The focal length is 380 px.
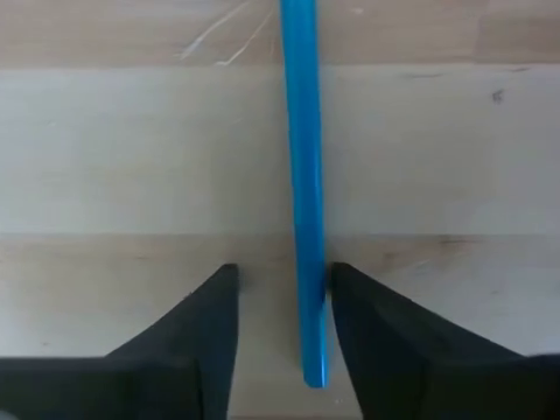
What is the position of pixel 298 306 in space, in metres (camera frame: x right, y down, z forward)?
(0.005, 0.026, 0.104)

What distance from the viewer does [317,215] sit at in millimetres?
93

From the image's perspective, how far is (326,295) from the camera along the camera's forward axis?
0.338 ft

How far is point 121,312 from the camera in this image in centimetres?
10.2

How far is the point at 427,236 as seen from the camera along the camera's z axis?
0.100m

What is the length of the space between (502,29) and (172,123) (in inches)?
2.92

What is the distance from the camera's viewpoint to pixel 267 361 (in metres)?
0.112

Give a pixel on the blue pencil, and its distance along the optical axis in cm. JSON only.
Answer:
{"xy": [300, 175], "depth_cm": 8.9}

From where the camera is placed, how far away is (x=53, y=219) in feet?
0.300

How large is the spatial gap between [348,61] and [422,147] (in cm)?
2.7

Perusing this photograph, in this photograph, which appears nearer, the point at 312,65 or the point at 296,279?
the point at 312,65

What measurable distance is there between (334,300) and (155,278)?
4.9 cm

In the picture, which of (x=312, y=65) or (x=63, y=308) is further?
(x=63, y=308)

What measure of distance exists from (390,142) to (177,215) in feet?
0.178

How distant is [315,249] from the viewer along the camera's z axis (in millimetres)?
96

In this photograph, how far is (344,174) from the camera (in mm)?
93

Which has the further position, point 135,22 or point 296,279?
point 296,279

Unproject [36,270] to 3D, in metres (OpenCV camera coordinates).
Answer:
(-0.065, 0.016, 0.096)
